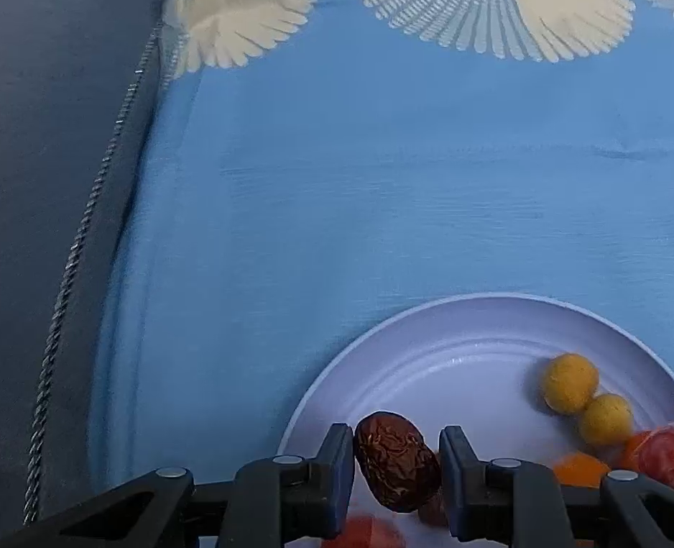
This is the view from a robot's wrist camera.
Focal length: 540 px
Prompt: What's the distance between the spot at pixel 409,431 and the spot at pixel 481,328 in cm? Round it.
Response: 12

Prompt: Between the spot at pixel 409,431 and the spot at pixel 124,192, which is nearer the lens?
Response: spot at pixel 409,431

Prompt: how far between the spot at pixel 124,192 and the spot at pixel 195,40
Measure in cm. Round it.
Response: 19

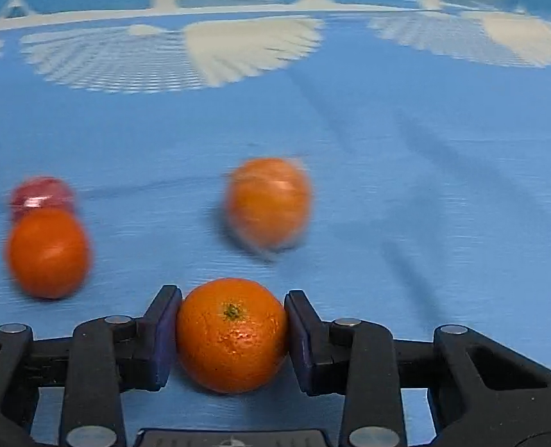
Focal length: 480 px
Prompt: What's the distance between the spot at pixel 470,305 and the spot at pixel 296,4 in cm? Round it.
Response: 39

Prompt: Between the spot at pixel 198,2 and the spot at pixel 507,132, which is nearer the lens?
Response: spot at pixel 507,132

Prompt: how far between the spot at pixel 79,393 and the spot at pixel 160,67
Measure in cm. Round it.
Response: 32

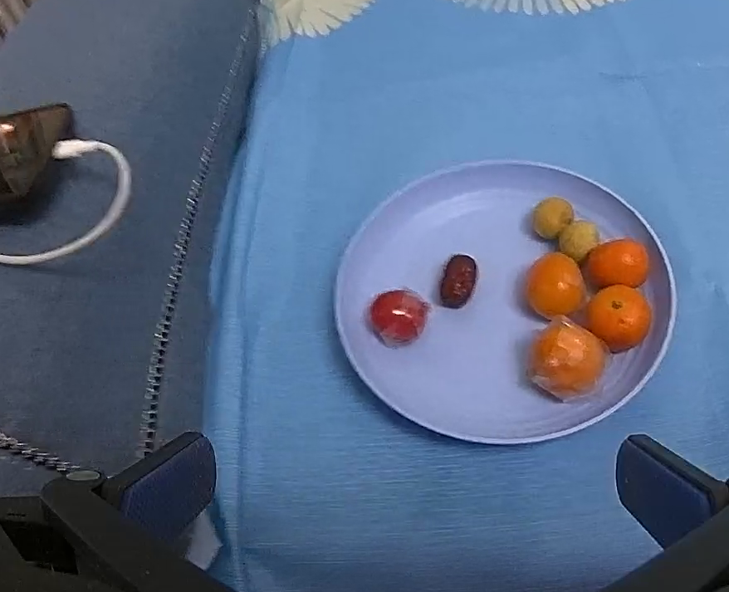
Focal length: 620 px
Prompt: What's the distance between the spot at pixel 534,61 and the spot at pixel 293,433 in cm? Round it.
Response: 38

Prompt: Between the spot at pixel 534,61 and the spot at pixel 481,530, which is nearer the lens?
Response: spot at pixel 481,530

Prompt: how far between the spot at pixel 26,220 and the spot at pixel 248,419
Measure in cm. Round it.
Response: 17

